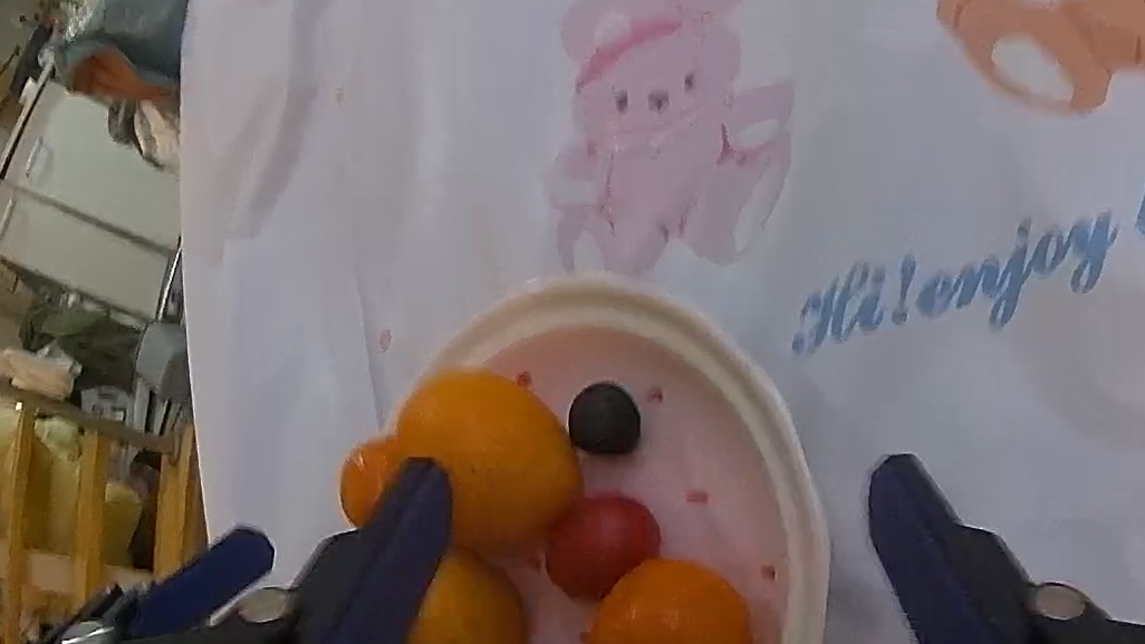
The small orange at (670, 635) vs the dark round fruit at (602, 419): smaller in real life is the dark round fruit.
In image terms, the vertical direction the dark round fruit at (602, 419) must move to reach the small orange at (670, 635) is down.
